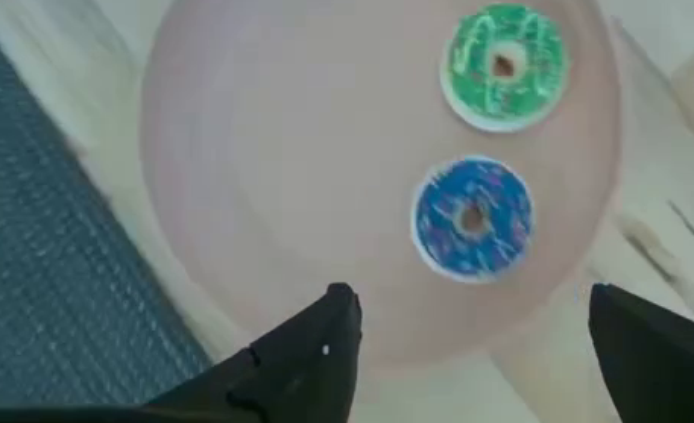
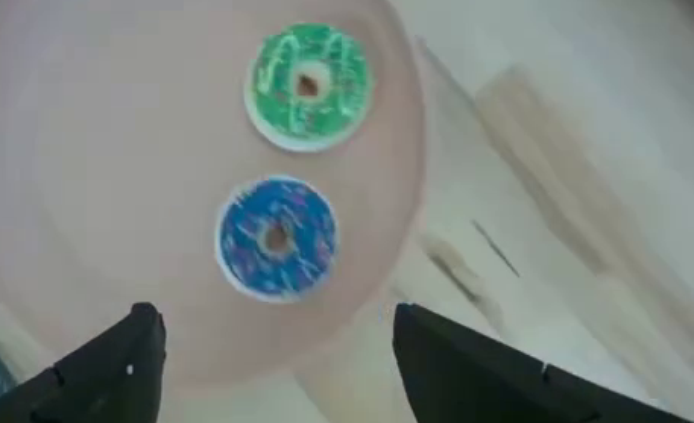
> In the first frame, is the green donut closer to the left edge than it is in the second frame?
no
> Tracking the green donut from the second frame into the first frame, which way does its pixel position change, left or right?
right
